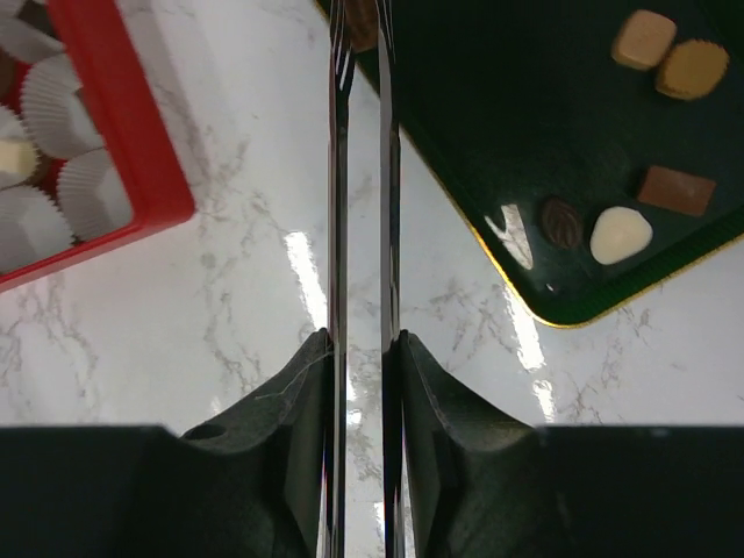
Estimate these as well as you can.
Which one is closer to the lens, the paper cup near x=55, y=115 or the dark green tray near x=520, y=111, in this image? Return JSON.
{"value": "dark green tray"}
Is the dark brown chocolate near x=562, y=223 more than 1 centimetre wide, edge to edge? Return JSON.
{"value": true}
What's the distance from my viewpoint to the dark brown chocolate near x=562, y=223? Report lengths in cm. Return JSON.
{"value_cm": 27}
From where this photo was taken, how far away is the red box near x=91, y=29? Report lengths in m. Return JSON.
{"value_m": 0.28}
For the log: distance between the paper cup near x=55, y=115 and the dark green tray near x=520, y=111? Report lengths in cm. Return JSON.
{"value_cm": 32}
